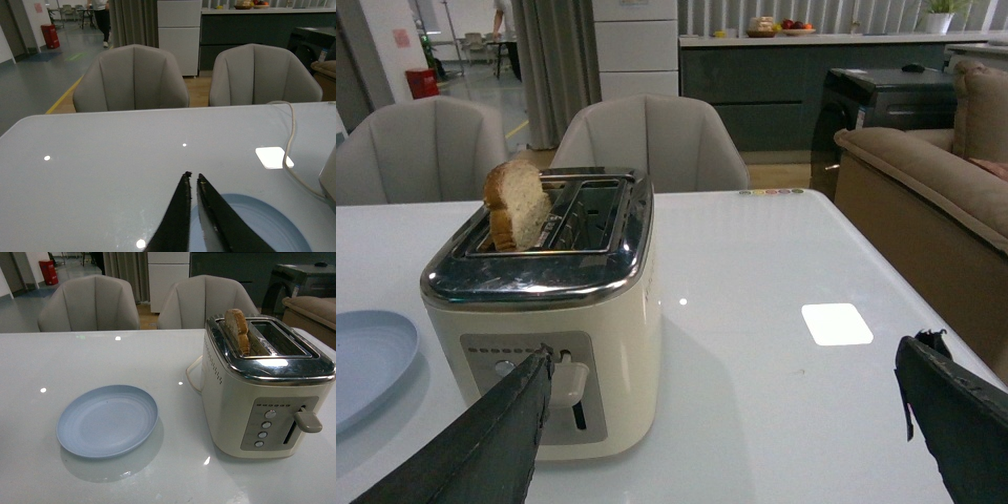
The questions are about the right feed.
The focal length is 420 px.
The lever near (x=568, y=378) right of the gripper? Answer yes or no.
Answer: no
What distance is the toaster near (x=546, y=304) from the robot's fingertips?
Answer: 0.173 meters
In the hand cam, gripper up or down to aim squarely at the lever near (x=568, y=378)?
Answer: down
